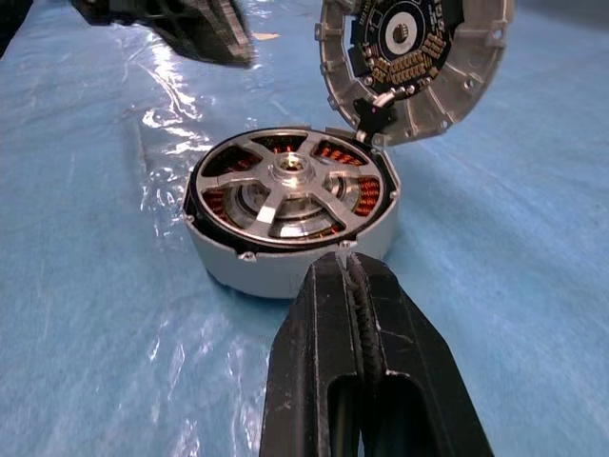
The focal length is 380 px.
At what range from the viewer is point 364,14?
16.1cm

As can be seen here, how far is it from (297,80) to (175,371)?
263 mm

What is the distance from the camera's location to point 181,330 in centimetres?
16.0

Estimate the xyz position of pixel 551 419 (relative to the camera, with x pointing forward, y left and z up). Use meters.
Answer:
(0.122, -0.083, -0.062)

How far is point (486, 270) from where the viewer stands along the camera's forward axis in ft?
0.546

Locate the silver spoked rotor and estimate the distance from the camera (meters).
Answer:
[287, 188], 0.156 meters

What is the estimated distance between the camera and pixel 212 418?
0.134 m

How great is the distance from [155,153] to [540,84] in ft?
0.953

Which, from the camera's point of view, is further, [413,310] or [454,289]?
[454,289]

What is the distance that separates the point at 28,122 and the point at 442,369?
37.7 cm

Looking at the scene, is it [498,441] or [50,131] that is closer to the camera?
[498,441]

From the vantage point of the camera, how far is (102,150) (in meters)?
0.273

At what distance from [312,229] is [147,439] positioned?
0.095 metres

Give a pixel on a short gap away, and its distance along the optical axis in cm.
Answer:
[348, 262], 9.3 cm

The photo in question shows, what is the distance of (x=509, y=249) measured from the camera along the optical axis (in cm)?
17.3

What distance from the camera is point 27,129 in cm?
30.7

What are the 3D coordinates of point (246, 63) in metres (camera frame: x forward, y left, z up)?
(0.134, 0.019, 0.060)

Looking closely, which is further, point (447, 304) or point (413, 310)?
point (447, 304)

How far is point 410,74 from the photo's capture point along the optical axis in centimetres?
15.2
